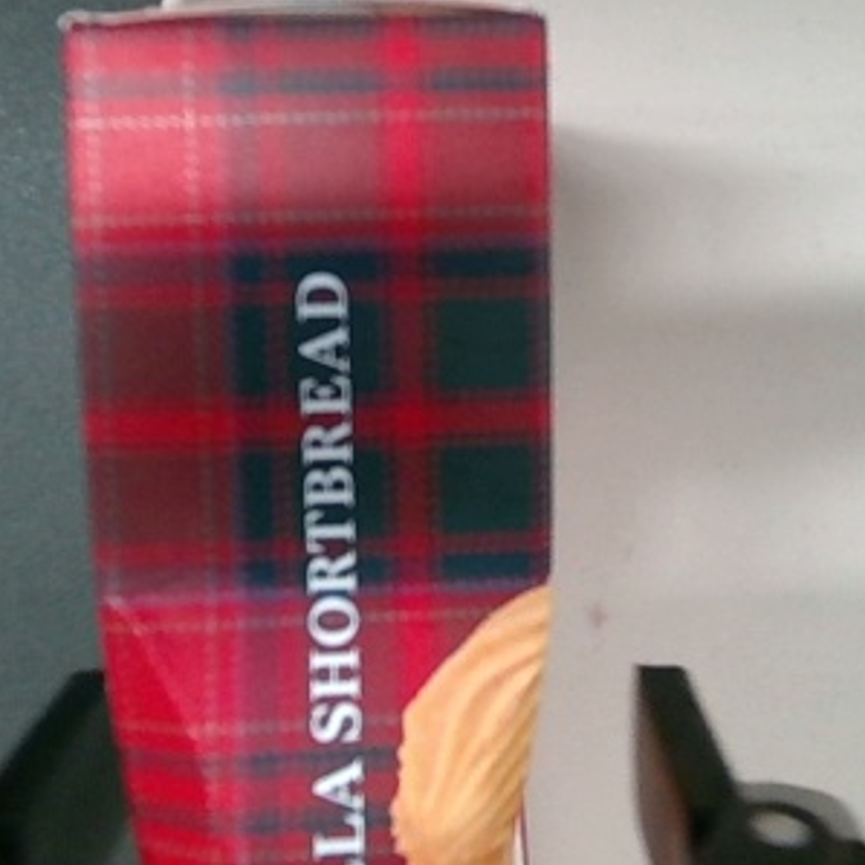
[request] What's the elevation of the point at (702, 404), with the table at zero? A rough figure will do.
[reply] around 0 millimeters
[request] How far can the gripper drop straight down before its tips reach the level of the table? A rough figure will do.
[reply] around 39 millimeters
